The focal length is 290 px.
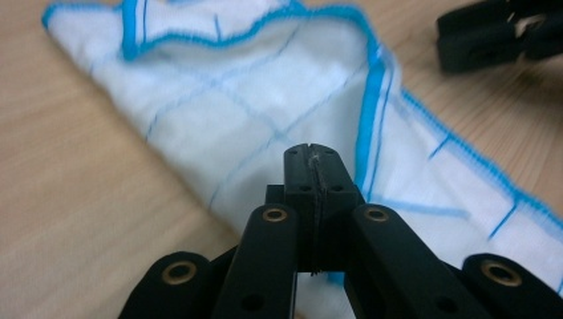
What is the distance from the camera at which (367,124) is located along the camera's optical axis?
0.461ft

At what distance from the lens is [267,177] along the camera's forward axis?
0.401 feet

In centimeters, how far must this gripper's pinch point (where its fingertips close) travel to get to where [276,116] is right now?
5.1

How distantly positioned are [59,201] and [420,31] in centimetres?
24.7

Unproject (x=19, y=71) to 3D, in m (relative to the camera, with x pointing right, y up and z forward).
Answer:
(-0.134, 0.045, 0.146)

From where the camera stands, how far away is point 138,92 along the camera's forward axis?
0.460ft

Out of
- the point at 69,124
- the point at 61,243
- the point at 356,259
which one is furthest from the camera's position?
the point at 69,124

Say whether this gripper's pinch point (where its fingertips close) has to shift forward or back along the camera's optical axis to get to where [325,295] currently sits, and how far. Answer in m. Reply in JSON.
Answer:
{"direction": "back", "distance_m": 0.025}

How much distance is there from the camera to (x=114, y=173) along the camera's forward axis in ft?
0.419

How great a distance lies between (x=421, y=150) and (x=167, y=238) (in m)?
0.132

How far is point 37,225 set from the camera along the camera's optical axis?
11.3 centimetres

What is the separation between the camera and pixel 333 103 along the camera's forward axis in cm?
16.1

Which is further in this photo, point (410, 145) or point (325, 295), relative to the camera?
point (410, 145)

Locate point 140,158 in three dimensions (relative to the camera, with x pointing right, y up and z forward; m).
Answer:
(-0.065, 0.000, 0.133)

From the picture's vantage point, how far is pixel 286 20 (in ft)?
0.597

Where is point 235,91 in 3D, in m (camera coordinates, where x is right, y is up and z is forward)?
(-0.025, 0.037, 0.156)

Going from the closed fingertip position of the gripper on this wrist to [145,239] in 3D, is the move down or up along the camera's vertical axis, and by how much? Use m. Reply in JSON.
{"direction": "down", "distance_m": 0.025}

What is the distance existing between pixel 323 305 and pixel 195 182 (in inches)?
2.89

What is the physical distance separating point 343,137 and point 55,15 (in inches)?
6.44

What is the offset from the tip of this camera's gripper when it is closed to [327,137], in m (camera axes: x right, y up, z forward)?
(0.013, 0.019, 0.032)

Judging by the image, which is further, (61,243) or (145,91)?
(145,91)

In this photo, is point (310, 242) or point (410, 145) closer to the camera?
point (310, 242)

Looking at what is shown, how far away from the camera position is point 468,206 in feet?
0.472

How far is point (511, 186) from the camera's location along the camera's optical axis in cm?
15.3

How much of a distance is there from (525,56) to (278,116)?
0.140m

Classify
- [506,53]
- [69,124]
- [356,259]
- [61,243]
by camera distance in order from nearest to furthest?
[356,259] → [61,243] → [69,124] → [506,53]

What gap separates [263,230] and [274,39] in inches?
5.73
